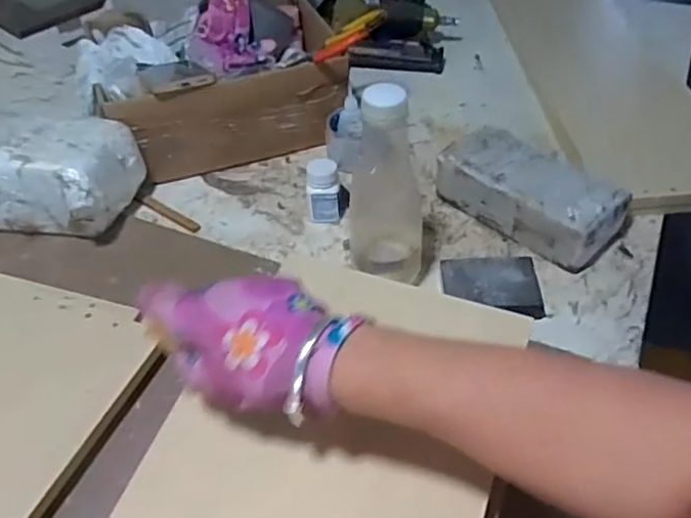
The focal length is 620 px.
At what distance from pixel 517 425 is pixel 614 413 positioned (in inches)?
1.80

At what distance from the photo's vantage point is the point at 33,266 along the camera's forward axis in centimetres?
71.2

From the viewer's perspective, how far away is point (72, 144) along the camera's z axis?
70.5cm

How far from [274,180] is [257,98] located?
11.0cm

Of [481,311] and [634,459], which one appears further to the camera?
[481,311]

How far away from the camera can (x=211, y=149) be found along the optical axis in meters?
0.832

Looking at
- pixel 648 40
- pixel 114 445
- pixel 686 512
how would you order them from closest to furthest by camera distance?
pixel 686 512 → pixel 114 445 → pixel 648 40

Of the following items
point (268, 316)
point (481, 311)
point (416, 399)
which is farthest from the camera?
point (481, 311)

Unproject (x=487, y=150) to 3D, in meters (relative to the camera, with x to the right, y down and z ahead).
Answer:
(0.174, -0.132, 0.758)

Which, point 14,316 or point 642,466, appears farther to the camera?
point 14,316

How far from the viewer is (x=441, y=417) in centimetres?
31.9

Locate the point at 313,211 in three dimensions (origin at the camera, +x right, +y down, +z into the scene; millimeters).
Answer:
(-38, -58, 756)

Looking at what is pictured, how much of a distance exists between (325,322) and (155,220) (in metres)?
0.490

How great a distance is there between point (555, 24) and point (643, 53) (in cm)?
16.6

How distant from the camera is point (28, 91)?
1.033 metres

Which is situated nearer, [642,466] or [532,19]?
[642,466]

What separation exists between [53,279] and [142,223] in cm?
12.8

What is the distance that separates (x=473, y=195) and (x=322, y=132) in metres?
0.237

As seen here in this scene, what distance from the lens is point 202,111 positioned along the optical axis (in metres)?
0.783

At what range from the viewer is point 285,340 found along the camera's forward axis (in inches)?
13.60

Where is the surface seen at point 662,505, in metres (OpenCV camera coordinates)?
(0.140, 0.109, 0.272)

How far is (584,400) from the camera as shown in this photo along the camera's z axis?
0.962 feet

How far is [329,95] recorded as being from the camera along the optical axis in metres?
0.835
